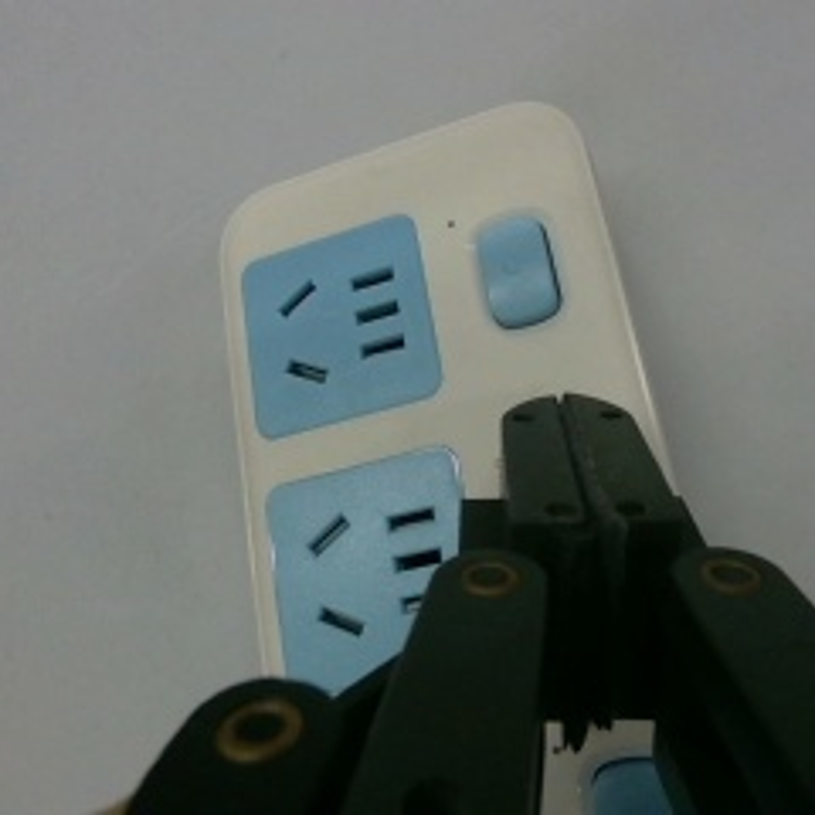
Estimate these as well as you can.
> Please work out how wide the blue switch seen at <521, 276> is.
1.2 centimeters
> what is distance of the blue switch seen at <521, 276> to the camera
11.8 centimeters
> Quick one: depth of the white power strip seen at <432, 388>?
11.9 centimeters
